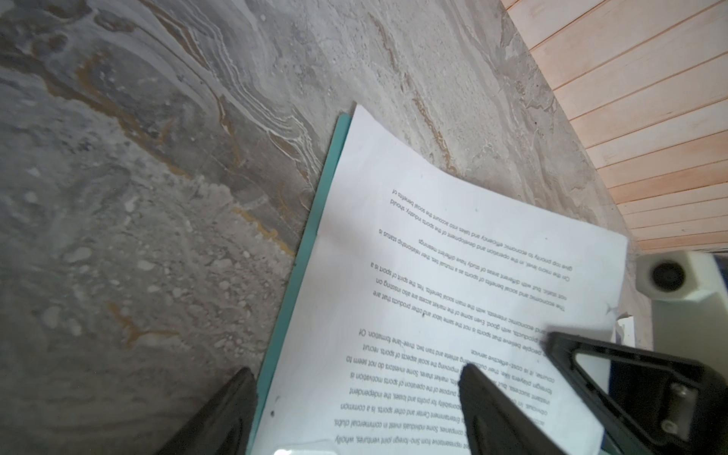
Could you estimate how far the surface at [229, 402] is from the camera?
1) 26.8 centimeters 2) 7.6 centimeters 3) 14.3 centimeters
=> 2
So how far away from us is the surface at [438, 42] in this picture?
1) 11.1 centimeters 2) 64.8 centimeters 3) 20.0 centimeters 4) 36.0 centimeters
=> 3
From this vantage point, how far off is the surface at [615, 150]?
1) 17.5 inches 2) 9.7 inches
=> 1
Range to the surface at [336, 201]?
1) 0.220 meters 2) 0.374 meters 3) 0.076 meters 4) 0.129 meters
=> 4
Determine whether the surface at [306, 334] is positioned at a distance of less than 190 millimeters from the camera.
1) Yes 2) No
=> 1
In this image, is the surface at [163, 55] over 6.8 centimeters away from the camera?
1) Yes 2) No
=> 1
